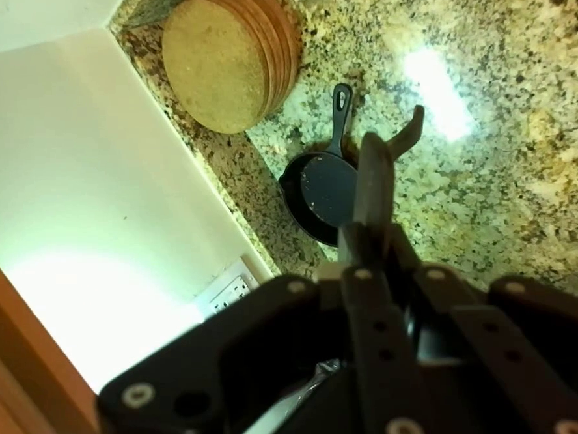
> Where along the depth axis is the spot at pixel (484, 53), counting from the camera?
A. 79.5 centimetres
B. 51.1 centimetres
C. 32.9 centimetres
B
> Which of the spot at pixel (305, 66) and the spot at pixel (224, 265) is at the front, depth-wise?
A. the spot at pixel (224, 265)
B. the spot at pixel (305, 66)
B
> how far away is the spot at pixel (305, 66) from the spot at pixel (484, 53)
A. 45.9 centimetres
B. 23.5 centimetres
B
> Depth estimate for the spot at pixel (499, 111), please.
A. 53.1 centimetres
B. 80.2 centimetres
A
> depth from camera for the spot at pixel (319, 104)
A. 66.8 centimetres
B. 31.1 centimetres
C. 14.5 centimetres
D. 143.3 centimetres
A
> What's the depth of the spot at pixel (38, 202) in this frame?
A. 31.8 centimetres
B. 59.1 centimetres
B
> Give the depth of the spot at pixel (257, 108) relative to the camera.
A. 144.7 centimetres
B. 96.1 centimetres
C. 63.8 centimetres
C
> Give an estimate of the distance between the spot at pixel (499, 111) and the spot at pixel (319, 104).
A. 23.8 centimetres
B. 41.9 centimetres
A
